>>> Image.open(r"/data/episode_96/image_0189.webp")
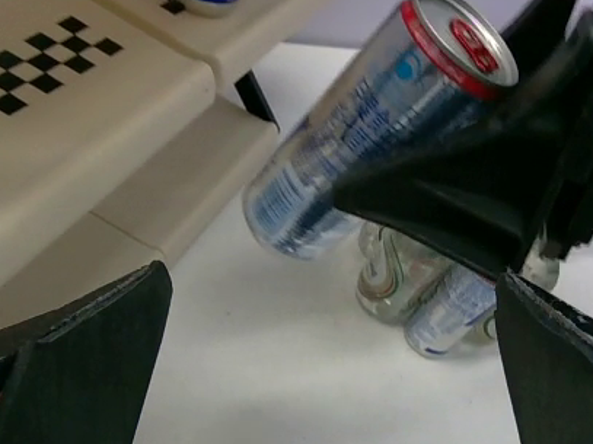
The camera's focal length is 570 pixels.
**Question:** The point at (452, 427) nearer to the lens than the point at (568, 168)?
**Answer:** No.

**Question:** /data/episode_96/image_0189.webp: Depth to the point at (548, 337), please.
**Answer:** Roughly 4.1 in.

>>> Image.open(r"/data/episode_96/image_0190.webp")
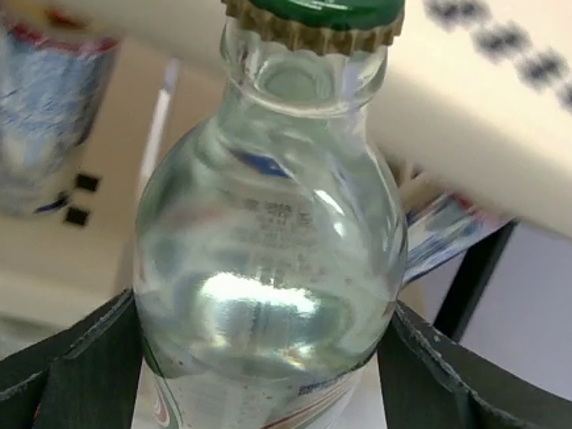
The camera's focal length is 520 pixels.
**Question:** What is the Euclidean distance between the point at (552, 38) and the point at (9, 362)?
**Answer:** Roughly 9.2 in.

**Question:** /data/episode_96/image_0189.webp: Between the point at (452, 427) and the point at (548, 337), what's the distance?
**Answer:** Roughly 17.8 in.

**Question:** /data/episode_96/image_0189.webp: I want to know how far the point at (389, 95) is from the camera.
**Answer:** Roughly 8.6 in.

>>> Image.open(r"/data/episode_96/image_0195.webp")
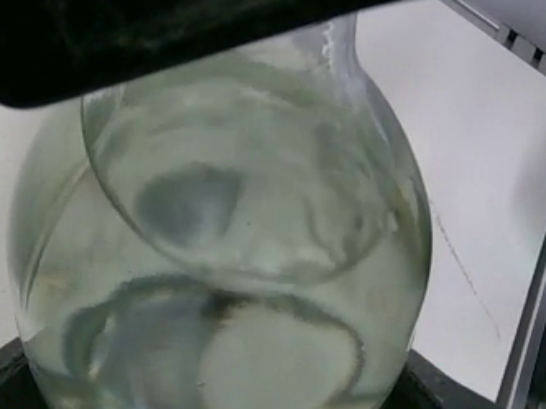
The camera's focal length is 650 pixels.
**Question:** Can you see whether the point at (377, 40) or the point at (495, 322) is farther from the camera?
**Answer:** The point at (377, 40).

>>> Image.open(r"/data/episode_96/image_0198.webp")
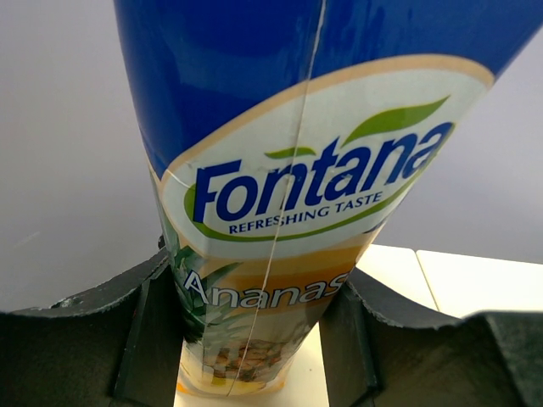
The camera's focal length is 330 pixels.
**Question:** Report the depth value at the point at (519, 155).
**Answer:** Roughly 13.5 in.

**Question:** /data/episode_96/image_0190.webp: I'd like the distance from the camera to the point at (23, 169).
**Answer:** Roughly 9.5 in.

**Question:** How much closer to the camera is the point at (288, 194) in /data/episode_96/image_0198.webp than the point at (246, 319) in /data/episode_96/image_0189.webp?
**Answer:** 18.0 in.

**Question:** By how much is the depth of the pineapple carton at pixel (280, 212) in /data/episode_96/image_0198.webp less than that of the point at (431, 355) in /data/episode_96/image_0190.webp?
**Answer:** 1.2 in.

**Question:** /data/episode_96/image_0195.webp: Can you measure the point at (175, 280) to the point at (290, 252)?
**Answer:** Roughly 0.6 in.

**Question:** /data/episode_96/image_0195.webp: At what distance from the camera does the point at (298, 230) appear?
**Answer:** Roughly 3.1 in.

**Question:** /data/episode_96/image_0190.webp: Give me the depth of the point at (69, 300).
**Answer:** Roughly 10.5 in.

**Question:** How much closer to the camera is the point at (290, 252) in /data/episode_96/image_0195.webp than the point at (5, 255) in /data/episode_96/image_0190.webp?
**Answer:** 7.1 in.

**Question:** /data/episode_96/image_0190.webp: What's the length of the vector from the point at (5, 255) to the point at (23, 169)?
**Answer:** Roughly 2.0 in.

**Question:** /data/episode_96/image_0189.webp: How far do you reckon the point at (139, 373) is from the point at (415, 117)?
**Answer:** Roughly 5.5 in.

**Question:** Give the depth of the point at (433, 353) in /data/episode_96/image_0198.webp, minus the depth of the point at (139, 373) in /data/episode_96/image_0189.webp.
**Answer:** -3.4 in.

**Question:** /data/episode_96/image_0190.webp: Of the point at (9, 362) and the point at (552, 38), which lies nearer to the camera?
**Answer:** The point at (9, 362).

